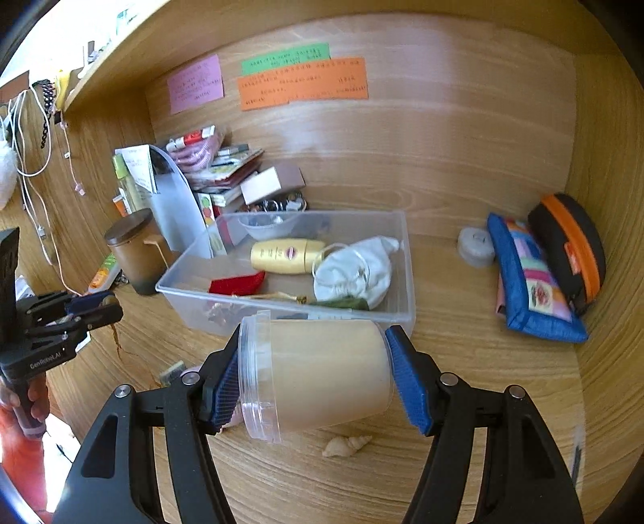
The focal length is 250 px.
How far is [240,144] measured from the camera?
1.263 feet

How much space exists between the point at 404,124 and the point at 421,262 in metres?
0.195

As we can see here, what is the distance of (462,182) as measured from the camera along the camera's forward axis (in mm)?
301

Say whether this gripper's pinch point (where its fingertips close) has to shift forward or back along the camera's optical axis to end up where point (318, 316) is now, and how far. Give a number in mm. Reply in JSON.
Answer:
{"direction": "forward", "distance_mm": 56}

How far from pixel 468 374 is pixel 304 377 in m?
0.193

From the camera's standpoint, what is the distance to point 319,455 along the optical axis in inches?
6.26

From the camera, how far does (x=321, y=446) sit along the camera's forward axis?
0.166 meters

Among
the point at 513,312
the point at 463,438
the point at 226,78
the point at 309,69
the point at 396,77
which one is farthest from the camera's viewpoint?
the point at 226,78

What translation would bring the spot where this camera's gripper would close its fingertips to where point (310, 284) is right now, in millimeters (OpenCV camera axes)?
(-11, -15, 183)

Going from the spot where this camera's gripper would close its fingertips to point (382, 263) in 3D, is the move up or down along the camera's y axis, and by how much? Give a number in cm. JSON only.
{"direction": "up", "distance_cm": 4.1}

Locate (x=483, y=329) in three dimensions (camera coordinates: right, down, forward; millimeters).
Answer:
(185, 69, 228)

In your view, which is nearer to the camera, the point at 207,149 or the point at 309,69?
the point at 309,69

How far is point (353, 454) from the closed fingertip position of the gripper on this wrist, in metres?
0.118

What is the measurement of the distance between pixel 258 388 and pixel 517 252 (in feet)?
0.974

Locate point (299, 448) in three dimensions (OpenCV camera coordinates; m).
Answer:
(-0.016, 0.148, 0.165)

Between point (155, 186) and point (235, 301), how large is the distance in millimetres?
209

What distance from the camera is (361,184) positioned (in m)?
0.364

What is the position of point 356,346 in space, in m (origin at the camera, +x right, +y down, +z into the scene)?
(0.016, 0.034, 0.102)

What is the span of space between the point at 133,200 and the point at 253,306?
1.138ft

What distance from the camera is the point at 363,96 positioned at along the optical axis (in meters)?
0.276

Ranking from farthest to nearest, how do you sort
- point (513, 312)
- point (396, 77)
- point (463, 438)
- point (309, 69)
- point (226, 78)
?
point (226, 78) > point (309, 69) > point (396, 77) > point (513, 312) > point (463, 438)

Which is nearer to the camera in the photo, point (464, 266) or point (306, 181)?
point (464, 266)

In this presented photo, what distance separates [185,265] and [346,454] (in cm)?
26.6

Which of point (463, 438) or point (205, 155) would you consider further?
point (205, 155)

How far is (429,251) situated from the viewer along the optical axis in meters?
0.344

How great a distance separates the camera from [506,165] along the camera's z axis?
0.829 ft

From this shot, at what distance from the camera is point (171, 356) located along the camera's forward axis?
24.3 cm
